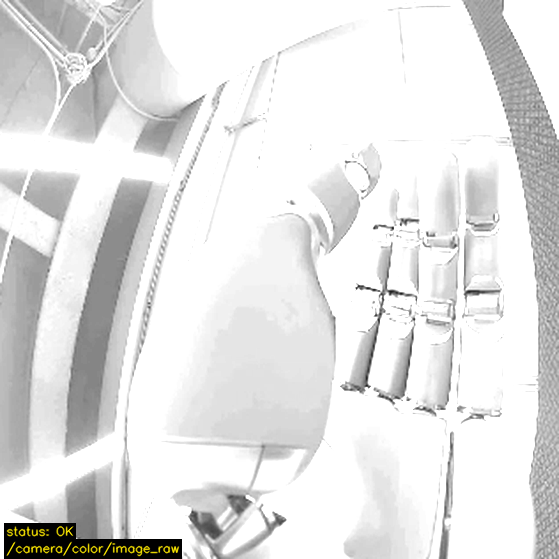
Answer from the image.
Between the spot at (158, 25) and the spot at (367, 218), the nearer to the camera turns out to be the spot at (367, 218).
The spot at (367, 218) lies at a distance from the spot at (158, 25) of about 63 in.
